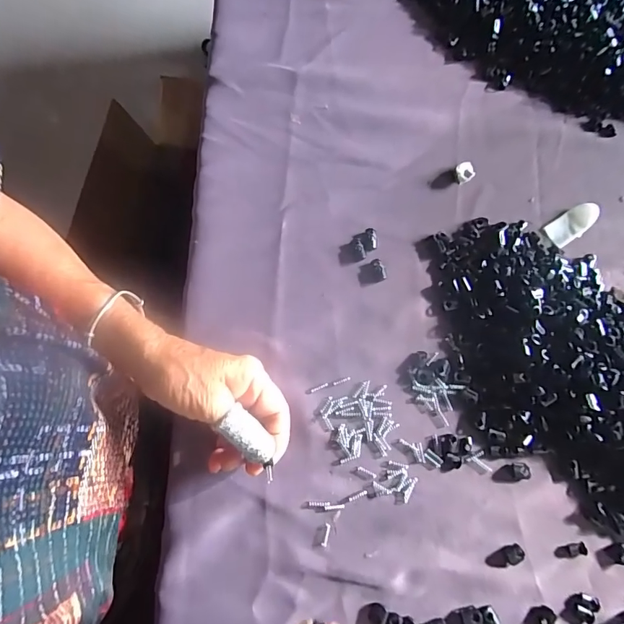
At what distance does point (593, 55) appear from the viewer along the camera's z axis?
0.439m

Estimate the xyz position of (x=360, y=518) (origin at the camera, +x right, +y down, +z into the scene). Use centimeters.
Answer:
(3.8, 16.2, 32.8)

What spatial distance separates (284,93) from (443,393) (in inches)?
13.48

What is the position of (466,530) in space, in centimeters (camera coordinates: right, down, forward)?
(12.2, 17.2, 32.9)

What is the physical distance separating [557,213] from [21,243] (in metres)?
0.471

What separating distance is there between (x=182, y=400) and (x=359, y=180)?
270 millimetres

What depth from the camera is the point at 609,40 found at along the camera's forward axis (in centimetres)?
43.4

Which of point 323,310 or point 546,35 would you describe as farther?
point 546,35

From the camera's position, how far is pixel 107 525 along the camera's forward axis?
0.310 meters

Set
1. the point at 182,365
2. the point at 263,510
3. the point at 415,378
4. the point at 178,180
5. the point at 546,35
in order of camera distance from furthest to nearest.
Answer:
1. the point at 178,180
2. the point at 546,35
3. the point at 415,378
4. the point at 263,510
5. the point at 182,365

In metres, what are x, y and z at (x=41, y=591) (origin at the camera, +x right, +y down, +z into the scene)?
(-0.145, 0.150, 0.224)

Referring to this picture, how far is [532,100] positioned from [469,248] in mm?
202

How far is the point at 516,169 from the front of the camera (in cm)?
42.8

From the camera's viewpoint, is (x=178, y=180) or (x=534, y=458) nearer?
(x=534, y=458)

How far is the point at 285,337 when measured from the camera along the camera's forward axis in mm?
366

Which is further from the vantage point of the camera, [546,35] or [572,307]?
[546,35]

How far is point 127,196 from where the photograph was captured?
771 mm

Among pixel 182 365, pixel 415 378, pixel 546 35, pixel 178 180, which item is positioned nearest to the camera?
pixel 182 365

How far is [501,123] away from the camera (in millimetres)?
445

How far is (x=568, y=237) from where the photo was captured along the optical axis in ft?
1.344

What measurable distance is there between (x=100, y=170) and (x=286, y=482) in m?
0.664

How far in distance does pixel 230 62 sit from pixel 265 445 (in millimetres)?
397

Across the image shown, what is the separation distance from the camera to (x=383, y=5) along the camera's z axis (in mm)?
486
